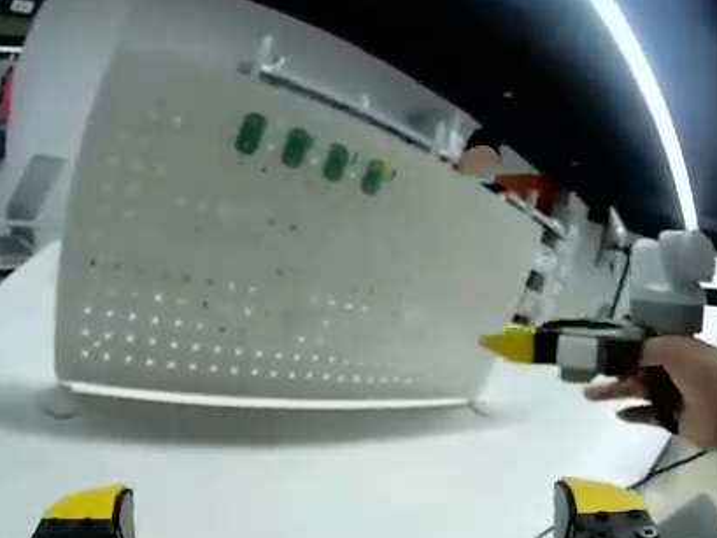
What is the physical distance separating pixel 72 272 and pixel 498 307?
648 millimetres

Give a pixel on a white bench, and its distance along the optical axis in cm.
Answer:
[300, 535], 25.6 cm

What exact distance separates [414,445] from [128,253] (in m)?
0.432

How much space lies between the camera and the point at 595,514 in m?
0.068

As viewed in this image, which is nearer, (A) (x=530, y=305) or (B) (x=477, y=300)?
(B) (x=477, y=300)

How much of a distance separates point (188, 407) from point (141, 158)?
285 millimetres

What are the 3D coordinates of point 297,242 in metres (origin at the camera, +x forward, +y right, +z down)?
(0.417, -0.069, -0.030)

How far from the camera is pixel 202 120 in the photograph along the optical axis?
0.328 metres

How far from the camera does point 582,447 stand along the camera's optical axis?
601mm

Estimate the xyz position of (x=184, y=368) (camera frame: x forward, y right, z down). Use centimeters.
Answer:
(38.4, -19.9, 11.1)

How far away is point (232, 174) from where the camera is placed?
359 millimetres

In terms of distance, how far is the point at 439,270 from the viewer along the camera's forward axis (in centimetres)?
53.9

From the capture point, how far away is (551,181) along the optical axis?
4227mm

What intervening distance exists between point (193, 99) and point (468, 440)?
0.592m

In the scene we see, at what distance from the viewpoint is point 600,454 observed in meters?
0.589

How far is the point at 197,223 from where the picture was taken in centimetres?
35.4

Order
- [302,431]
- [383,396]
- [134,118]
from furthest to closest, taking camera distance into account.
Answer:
[383,396] → [302,431] → [134,118]

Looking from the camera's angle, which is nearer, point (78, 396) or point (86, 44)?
point (78, 396)
